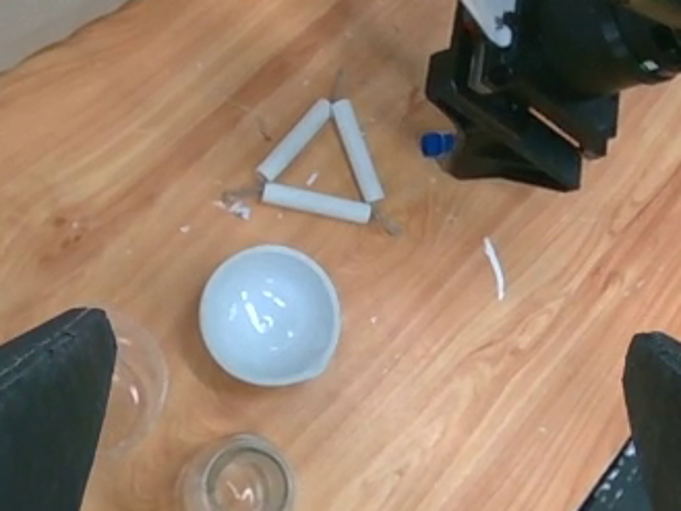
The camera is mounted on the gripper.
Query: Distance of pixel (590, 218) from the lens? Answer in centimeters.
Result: 49 cm
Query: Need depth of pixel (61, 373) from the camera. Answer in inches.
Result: 5 in
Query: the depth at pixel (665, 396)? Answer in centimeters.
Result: 13 cm
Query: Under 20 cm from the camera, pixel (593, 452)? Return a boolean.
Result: false
